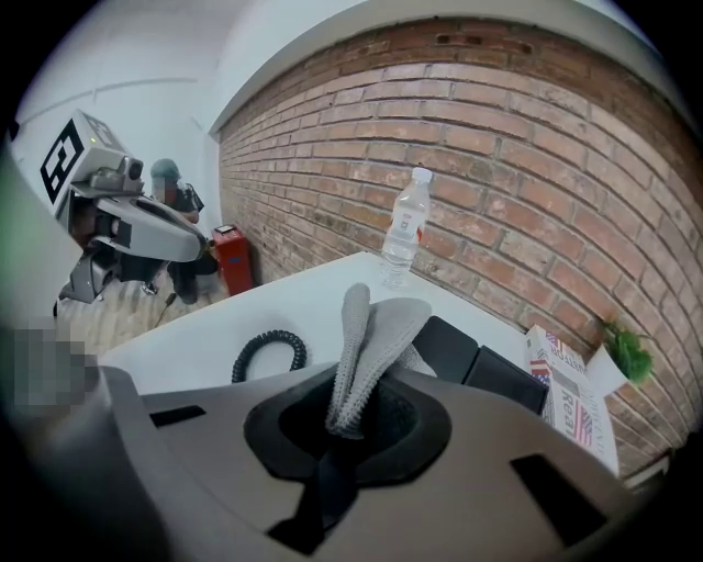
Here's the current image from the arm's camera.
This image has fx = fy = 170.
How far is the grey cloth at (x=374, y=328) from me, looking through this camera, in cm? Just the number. 10.8
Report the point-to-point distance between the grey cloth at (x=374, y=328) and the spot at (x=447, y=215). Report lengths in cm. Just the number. 33.8
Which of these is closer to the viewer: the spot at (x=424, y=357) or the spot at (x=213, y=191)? spot at (x=424, y=357)
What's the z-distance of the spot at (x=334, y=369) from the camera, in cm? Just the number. 8.7
